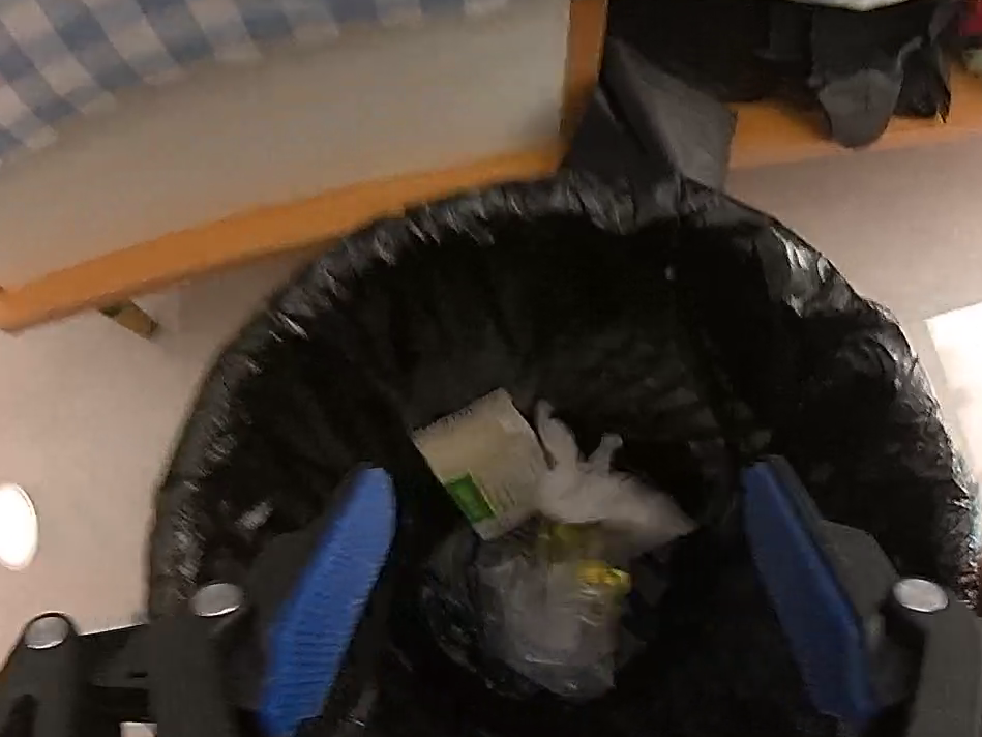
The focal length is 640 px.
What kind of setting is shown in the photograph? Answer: An indoor room with a pale floor
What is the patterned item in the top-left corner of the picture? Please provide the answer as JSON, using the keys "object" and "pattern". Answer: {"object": "fabric", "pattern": "blue and white checks"}
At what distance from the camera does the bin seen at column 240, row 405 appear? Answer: 19.2 cm
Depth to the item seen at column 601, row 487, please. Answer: 38.9 cm
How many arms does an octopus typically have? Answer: Eight arms
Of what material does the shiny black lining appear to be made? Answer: The lining appears to be made of thin plastic.
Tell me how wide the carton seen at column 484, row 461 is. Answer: 5.9 cm
